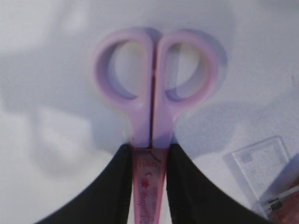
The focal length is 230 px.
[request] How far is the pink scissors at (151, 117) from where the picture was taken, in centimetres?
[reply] 10.7
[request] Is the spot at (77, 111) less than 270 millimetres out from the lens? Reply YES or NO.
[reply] YES
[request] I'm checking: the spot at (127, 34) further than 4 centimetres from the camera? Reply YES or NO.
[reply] YES
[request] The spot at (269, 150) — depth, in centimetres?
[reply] 11.7
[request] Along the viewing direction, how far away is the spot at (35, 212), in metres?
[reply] 0.141
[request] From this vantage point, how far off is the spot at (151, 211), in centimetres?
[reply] 12.4
